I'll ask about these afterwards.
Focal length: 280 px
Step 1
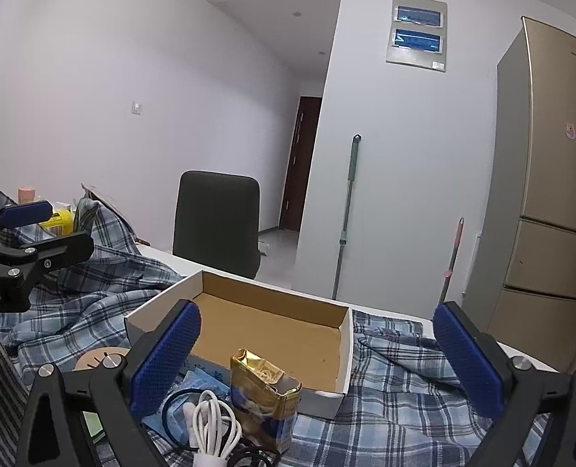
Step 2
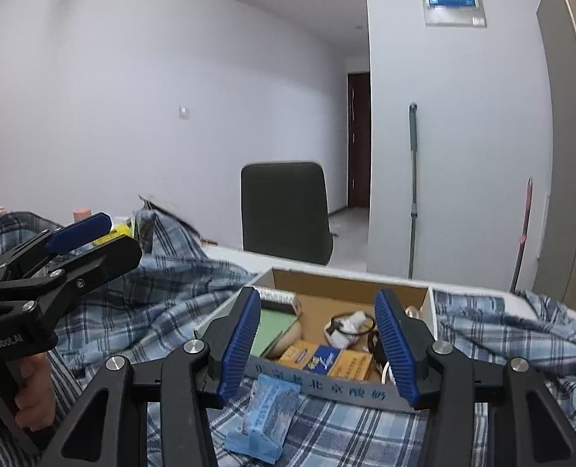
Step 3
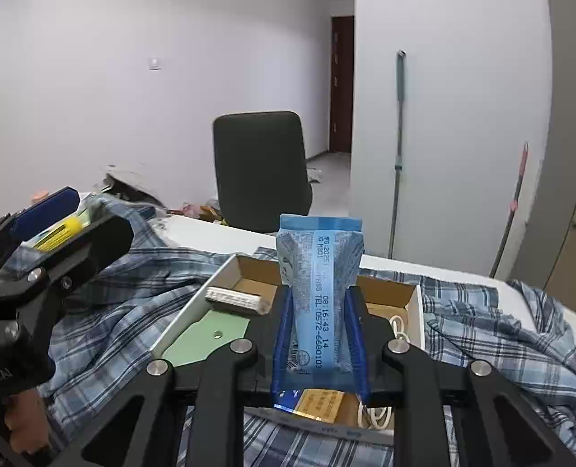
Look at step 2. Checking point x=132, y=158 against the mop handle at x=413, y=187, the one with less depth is the mop handle at x=413, y=187.
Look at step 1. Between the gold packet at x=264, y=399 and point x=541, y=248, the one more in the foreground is the gold packet at x=264, y=399.
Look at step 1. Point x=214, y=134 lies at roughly 2527mm from the camera.
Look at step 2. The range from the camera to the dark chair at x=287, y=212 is 1172mm.
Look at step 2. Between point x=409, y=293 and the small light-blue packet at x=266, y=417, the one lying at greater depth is point x=409, y=293.
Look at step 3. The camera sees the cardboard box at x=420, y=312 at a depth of 257mm.
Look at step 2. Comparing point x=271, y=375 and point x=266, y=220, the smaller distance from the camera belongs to point x=271, y=375.
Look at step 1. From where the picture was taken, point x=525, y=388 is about 48mm away.
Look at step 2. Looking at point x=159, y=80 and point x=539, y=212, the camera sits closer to point x=539, y=212.
